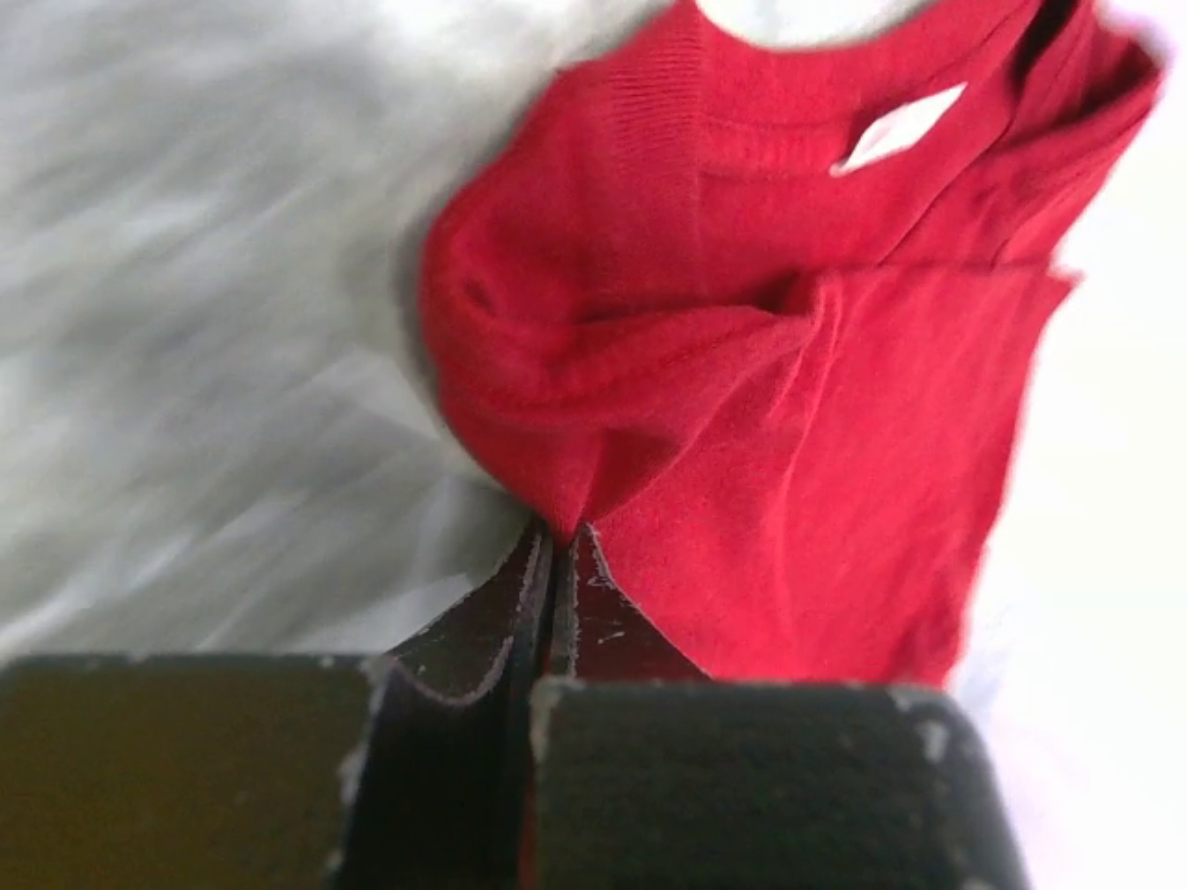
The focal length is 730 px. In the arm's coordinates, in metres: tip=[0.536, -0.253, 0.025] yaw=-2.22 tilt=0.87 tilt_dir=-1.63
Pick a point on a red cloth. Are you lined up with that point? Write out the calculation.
Red cloth: pixel (744, 360)
Going straight down, the gripper lands at: (550, 529)
Offset right in the picture ~ 0.045 m
Offset up in the picture ~ 0.029 m
Picture right, in the arm's axes = (cos(yaw), sin(yaw)) = (cos(-2.22), sin(-2.22)) = (-0.605, -0.797)
Picture up, in the arm's axes = (-sin(yaw), cos(yaw)) = (0.797, -0.605)
Move = offset right * picture right + offset up * picture up = 0.045 * (-0.605, -0.797) + 0.029 * (0.797, -0.605) = (-0.004, -0.053) m
Target = tip + move = (0.536, -0.253) + (-0.004, -0.053) = (0.532, -0.306) m
Length of the move = sqrt((-0.004)**2 + (-0.053)**2) = 0.053 m
Lined up (within 0.02 m)? 0.053 >= 0.02, so no
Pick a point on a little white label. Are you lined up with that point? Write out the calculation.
Little white label: pixel (896, 130)
Going straight down, the gripper lands at: (550, 529)
Offset right in the picture ~ 0.110 m
Offset up in the picture ~ 0.076 m
Picture right, in the arm's axes = (cos(yaw), sin(yaw)) = (cos(-2.22), sin(-2.22)) = (-0.605, -0.797)
Picture up, in the arm's axes = (-sin(yaw), cos(yaw)) = (0.797, -0.605)
Move = offset right * picture right + offset up * picture up = 0.110 * (-0.605, -0.797) + 0.076 * (0.797, -0.605) = (-0.006, -0.134) m
Target = tip + move = (0.536, -0.253) + (-0.006, -0.134) = (0.530, -0.387) m
Length of the move = sqrt((-0.006)**2 + (-0.134)**2) = 0.134 m
Lined up (within 0.02 m)? 0.134 >= 0.02, so no
